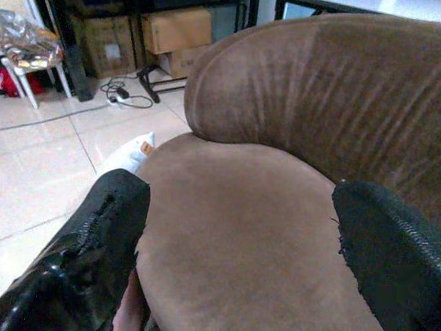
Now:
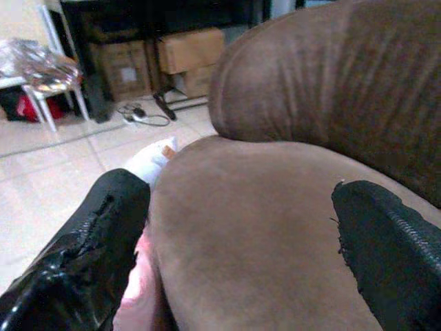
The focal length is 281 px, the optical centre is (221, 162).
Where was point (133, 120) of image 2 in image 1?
[116, 101]
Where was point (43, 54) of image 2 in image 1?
[22, 29]
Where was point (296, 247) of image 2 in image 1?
[244, 248]
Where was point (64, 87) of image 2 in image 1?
[45, 64]
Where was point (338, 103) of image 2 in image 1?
[299, 115]
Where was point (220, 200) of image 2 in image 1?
[187, 203]
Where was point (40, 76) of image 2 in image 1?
[20, 51]
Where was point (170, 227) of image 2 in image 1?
hidden
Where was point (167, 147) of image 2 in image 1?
[145, 143]
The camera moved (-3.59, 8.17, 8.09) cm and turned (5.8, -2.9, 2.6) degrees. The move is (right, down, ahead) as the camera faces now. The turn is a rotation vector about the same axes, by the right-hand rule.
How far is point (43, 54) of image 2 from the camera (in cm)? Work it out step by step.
Same point in image 1: (22, 29)
Lens distortion: small
Without the rotation = (22, 29) rotated by (-5.8, 2.9, -2.6) degrees = (45, 74)
Disparity in y = 74 − 54 = 20 px
Pixels from centre = 74 − 162 = -88 px
Depth = (focal length × move down − pixels from centre × move ahead) / disparity = (281 × 8.17 − (-88) × 8.09) / 20 = (2295.77 − (-711.92)) / 20 = 3007.69 / 20 = 150.4 cm
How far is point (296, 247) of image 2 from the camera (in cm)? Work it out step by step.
Same point in image 1: (244, 248)
Lens distortion: small
Without the rotation = (244, 248) rotated by (-5.8, 2.9, -2.6) degrees = (264, 279)
Disparity in x = 264 − 296 = -32 px
Pixels from centre = 264 − 221 = 43 px
Depth = (focal length × move right − pixels from centre × move ahead) / disparity = (281 × (-3.59) − 43 × 8.09) / (-32) = (-1008.79 − 347.87) / (-32) = -1356.66 / (-32) = 42.4 cm
